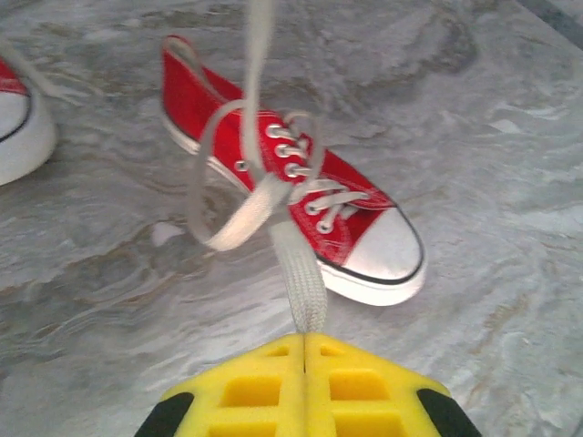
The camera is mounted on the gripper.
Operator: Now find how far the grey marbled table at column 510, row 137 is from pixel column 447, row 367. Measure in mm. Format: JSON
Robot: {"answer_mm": 259}
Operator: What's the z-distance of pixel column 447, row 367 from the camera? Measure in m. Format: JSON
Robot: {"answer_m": 0.256}
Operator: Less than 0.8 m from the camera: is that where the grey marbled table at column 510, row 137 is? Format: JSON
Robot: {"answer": true}
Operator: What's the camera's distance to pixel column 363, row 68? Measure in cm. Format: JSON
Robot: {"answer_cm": 38.5}
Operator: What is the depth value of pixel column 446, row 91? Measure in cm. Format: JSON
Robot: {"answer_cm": 39.3}
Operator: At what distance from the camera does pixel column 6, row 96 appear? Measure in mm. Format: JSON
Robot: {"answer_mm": 242}
